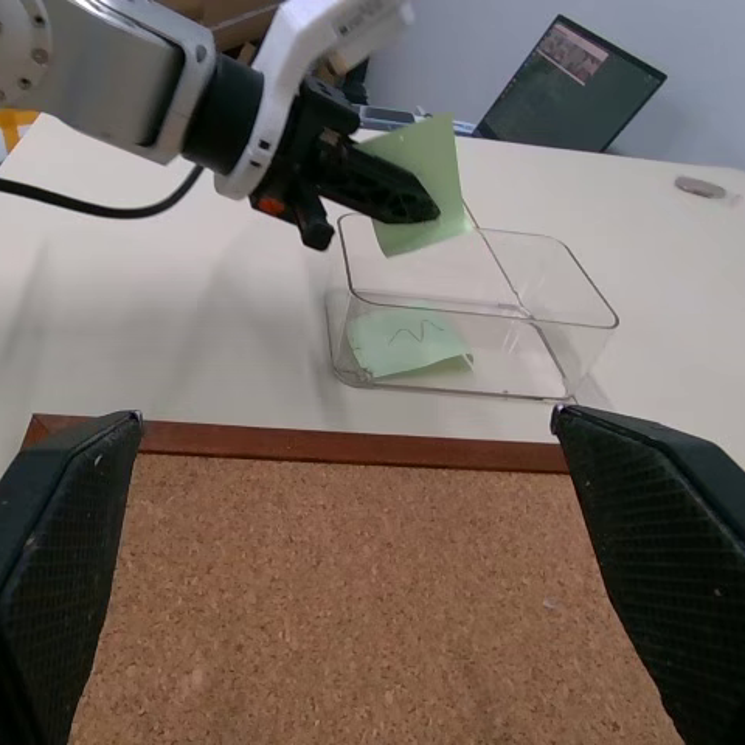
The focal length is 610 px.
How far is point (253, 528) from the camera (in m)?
0.246
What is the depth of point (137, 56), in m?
0.229
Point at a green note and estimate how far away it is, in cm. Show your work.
Position in the image: (398, 340)
Opposite edges: (350, 347), (458, 335)
Span in the image = √((458 - 350)² + (347 - 335)²) = 109 px
True span ≈ 6.1 cm
Depth = focal length · true span / span in the image = 610 · 6.1 / 109 = 34.1 cm
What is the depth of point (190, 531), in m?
0.241
